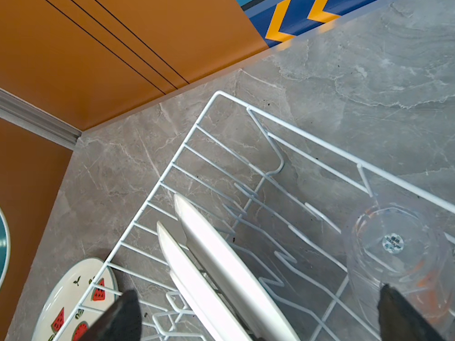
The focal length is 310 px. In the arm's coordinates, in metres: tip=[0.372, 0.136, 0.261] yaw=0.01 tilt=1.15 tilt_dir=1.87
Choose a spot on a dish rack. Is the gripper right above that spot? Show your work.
Dish rack: pixel (276, 186)
Where the gripper would land: (406, 333)
Offset right in the picture ≈ -0.119 m
Offset up in the picture ≈ 0.157 m
Picture right, in the arm's axes = (cos(yaw), sin(yaw)) = (cos(0.01), sin(0.01)) = (1.000, 0.010)
Picture up, in the arm's axes = (-sin(yaw), cos(yaw)) = (-0.010, 1.000)
Move = offset right × picture right + offset up × picture up = -0.119 × (1.000, 0.010) + 0.157 × (-0.010, 1.000) = (-0.121, 0.156) m
New position = tip + move = (0.372, 0.136) + (-0.121, 0.156) = (0.251, 0.292) m
Distance to move = √((-0.121)² + 0.156²) = 0.197 m
Lined up (within 0.02 m)? 0.197 ≥ 0.02, so no
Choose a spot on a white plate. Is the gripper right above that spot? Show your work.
White plate: pixel (228, 333)
Where the gripper would land: (406, 333)
Offset right in the picture ≈ -0.090 m
Offset up in the picture ≈ -0.001 m
Picture right, in the arm's axes = (cos(yaw), sin(yaw)) = (cos(0.01), sin(0.01)) = (1.000, 0.010)
Picture up, in the arm's axes = (-sin(yaw), cos(yaw)) = (-0.010, 1.000)
Move = offset right × picture right + offset up × picture up = -0.090 × (1.000, 0.010) + (-0.001) × (-0.010, 1.000) = (-0.090, -0.002) m
New position = tip + move = (0.372, 0.136) + (-0.090, -0.002) = (0.282, 0.134) m
Distance to move = √((-0.090)² + (-0.002)²) = 0.090 m
Lined up (within 0.02 m)? 0.090 ≥ 0.02, so no
